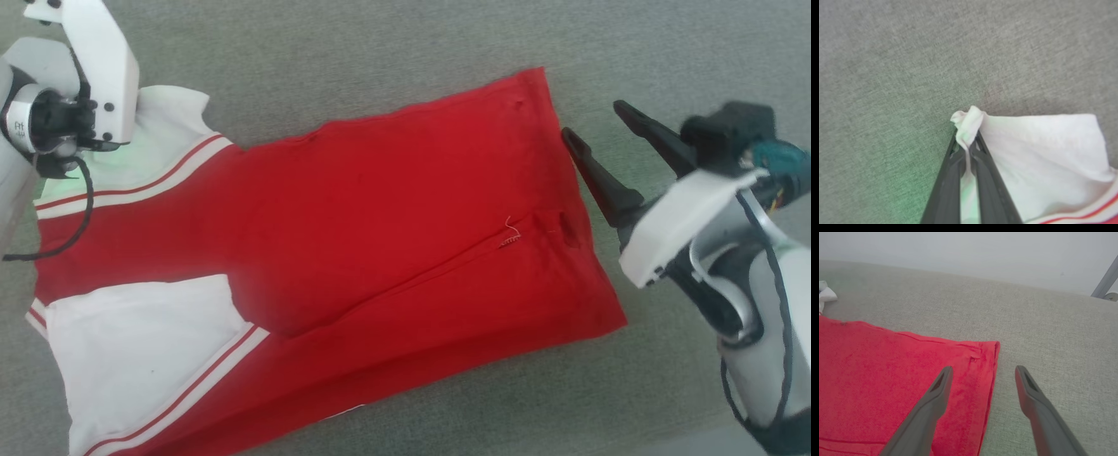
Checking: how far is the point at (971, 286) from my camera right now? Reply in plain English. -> About 11.2 in from the camera.
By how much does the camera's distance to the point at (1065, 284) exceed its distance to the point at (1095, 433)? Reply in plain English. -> About 11.1 in.
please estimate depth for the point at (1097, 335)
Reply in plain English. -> That's 8.3 in.
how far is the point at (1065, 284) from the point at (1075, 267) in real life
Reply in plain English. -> My estimate is 2.1 in.
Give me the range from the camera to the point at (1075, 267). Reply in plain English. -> About 14.9 in.
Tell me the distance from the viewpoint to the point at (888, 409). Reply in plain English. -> Approximately 6.5 in.
